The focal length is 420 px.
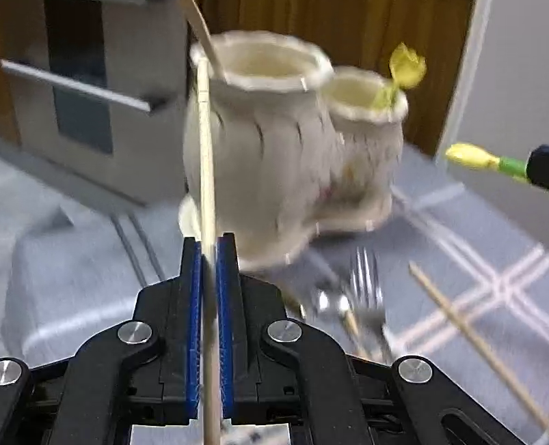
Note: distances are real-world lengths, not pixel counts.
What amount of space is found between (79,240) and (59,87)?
0.637 metres

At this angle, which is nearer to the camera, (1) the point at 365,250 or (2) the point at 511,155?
(1) the point at 365,250

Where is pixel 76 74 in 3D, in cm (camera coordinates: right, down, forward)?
(-42.3, -31.2, 79.5)

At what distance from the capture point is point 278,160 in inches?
9.36

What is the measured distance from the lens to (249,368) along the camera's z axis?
0.257 ft

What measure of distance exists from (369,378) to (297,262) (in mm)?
249

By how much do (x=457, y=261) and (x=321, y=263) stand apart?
124 mm

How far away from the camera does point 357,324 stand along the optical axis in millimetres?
289

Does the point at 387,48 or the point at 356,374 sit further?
the point at 387,48

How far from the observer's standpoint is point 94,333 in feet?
0.819

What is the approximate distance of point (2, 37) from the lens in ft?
2.717

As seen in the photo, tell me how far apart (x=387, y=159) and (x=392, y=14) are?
1.033 feet

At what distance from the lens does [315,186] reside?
271 mm

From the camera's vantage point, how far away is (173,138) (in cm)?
78.6

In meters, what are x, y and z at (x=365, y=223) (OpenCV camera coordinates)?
(0.074, 0.002, 0.338)

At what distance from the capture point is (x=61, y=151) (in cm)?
97.4

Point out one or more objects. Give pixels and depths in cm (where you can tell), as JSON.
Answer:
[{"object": "ceramic holder", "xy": [279, 146], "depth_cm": 23.3}, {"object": "cloth-covered desk", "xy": [517, 310], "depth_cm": 30.7}, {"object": "spoon", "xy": [330, 303], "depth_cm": 30.1}, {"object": "fork", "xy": [368, 290], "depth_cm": 31.5}, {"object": "wooden chopstick", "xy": [206, 133]}]

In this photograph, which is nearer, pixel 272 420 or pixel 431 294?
pixel 272 420
